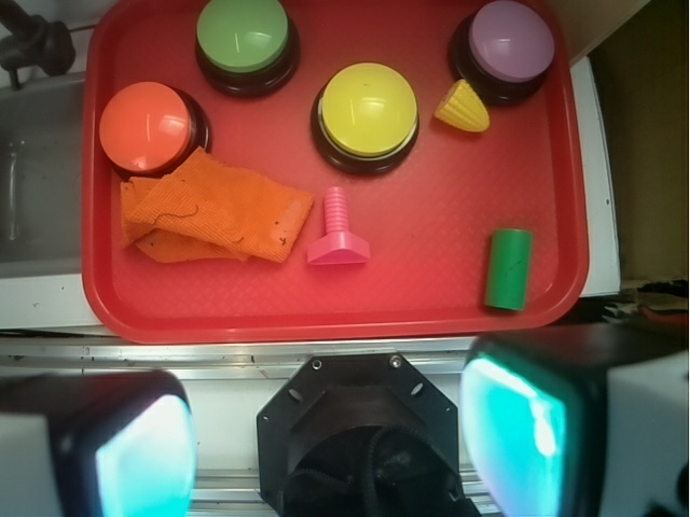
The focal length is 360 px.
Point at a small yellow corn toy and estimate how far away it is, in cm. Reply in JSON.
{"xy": [463, 108], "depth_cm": 29.1}
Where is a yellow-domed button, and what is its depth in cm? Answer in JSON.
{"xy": [366, 113], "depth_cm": 27.6}
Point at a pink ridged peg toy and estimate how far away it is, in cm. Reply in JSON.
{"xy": [336, 228], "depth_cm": 28.3}
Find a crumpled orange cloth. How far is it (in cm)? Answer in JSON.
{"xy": [210, 219], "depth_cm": 27.6}
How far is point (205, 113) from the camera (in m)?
0.312
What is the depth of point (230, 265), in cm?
30.7
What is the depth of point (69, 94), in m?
0.318
